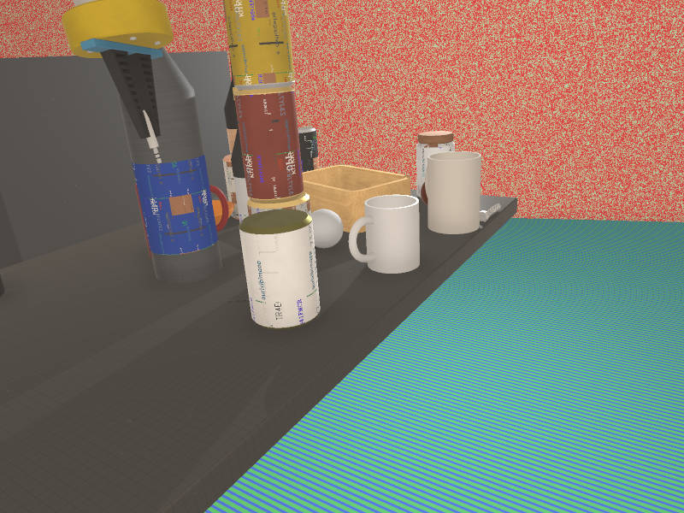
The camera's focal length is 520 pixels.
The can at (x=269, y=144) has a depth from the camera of 555 mm.
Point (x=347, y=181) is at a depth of 991 mm.
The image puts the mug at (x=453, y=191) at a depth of 752 mm.
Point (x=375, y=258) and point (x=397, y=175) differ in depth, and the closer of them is point (x=375, y=258).
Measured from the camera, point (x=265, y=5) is 509 mm away.
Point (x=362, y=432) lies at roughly 1380 mm from the camera.
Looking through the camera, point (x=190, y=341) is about 520 mm away.
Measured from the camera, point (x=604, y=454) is 1248 mm away.
